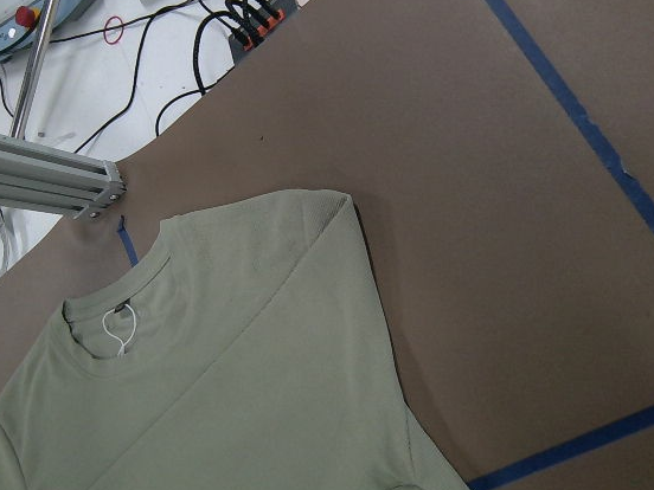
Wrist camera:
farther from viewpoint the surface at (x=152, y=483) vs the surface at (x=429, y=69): The surface at (x=152, y=483).
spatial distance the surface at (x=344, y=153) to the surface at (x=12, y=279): 17.8 inches.
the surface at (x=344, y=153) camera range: 17.5 inches.
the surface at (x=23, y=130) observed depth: 30.6 inches.
